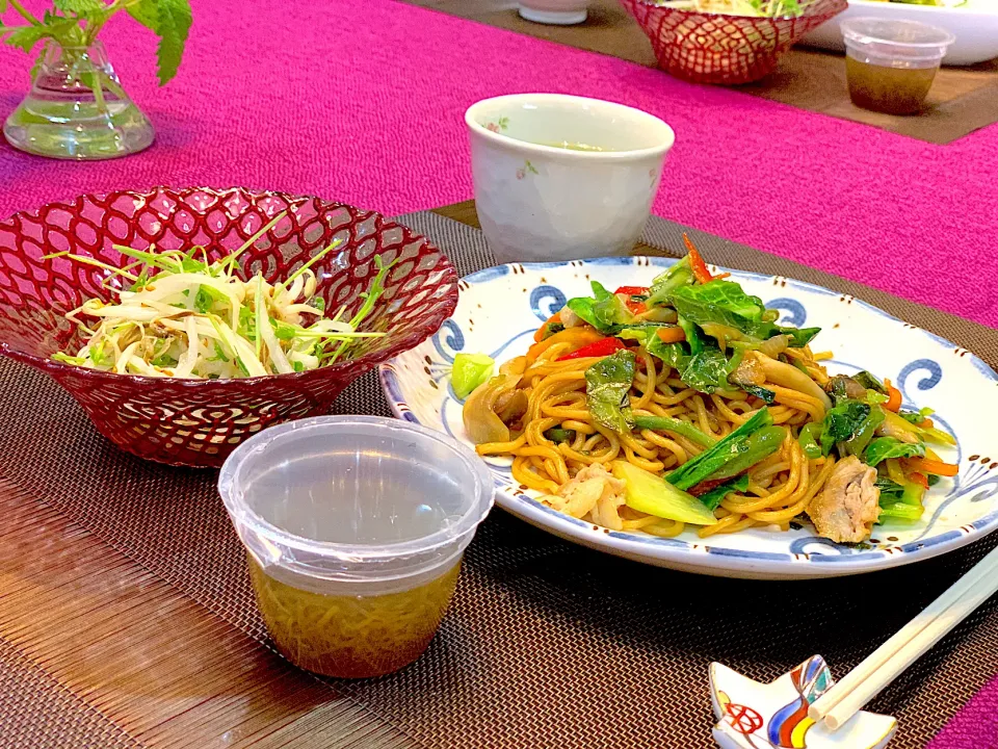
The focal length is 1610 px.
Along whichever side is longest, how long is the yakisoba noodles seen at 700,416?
About 6.8 in, I think.
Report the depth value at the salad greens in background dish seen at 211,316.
Somewhere near 20.6 in.
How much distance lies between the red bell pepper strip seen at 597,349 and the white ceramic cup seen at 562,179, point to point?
It's about 4.5 in.
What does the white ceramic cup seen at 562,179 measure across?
Approximately 3.1 in.
